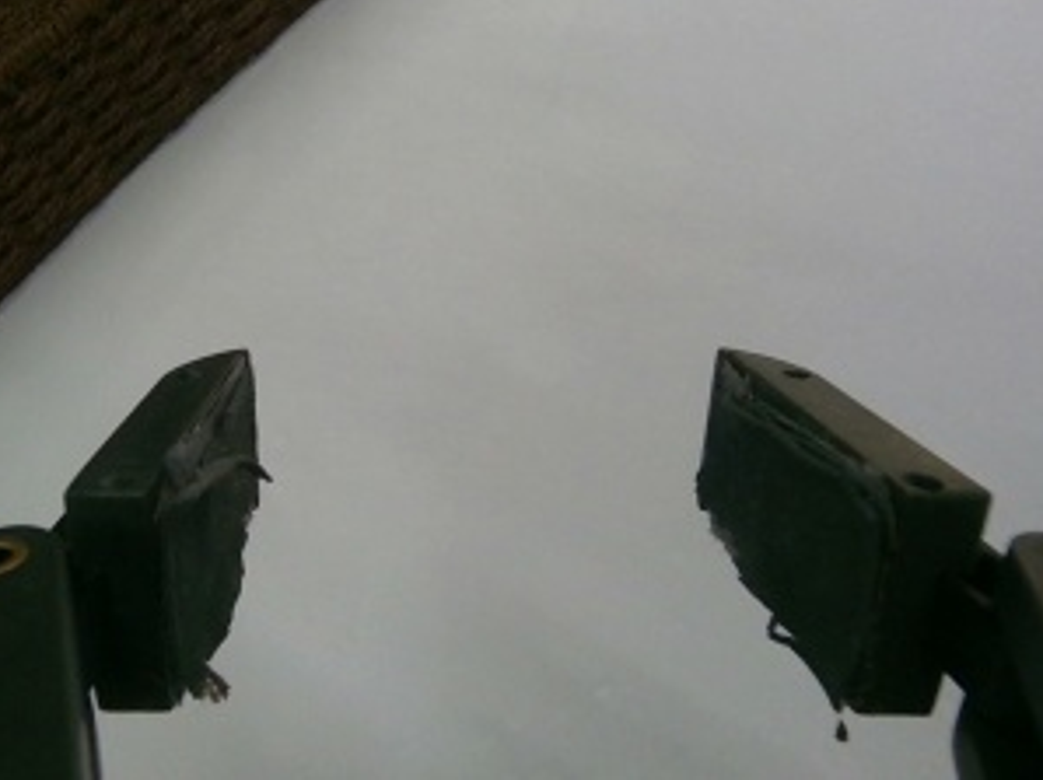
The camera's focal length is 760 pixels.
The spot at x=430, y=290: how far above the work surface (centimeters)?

0.0 cm

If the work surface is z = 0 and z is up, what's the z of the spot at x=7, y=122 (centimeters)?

5.3 cm

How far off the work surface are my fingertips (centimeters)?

9.5 cm

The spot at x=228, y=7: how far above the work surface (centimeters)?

2.8 cm

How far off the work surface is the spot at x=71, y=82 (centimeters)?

4.8 cm

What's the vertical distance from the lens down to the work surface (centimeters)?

19.1 cm

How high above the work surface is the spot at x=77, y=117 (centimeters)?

3.7 cm

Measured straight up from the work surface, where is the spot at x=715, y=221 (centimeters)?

0.0 cm

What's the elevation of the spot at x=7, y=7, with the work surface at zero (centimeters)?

8.2 cm

